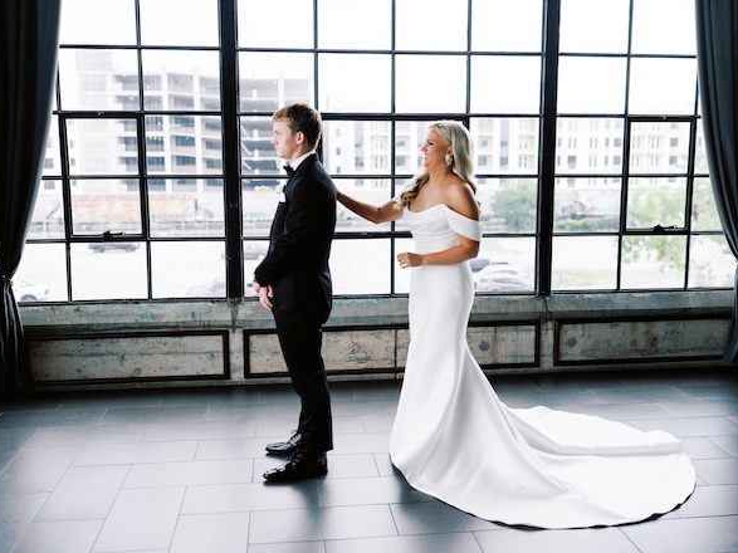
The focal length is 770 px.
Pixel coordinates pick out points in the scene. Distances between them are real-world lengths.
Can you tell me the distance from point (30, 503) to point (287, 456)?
119cm

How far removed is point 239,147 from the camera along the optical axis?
201 inches

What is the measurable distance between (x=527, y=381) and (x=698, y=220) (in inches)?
69.4

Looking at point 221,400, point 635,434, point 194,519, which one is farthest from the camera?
point 221,400

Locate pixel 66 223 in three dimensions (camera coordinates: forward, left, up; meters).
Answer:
(5.02, 1.96, 0.35)

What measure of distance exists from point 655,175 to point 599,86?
0.76 m

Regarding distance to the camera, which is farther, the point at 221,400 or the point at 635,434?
the point at 221,400

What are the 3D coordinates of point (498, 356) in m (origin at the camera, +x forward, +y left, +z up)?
(5.41, -0.91, -0.56)

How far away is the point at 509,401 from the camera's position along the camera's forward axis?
4.84 meters

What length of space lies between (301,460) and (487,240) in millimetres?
2393

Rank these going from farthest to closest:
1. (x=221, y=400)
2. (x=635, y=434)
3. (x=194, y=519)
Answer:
(x=221, y=400) > (x=635, y=434) > (x=194, y=519)

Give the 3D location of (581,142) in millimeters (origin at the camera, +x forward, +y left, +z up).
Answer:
(5402, -1497, 943)

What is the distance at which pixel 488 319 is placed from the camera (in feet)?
17.6

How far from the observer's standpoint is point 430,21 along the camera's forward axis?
513cm

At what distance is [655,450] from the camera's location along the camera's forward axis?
3865mm

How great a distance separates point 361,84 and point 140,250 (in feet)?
6.03

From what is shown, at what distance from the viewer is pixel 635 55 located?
17.5 ft

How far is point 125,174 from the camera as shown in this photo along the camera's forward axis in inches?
198

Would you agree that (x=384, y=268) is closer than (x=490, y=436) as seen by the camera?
No

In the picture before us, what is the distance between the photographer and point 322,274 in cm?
360

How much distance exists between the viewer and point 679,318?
18.2 feet

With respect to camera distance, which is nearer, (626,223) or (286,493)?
(286,493)

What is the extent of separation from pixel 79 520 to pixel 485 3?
13.1 feet
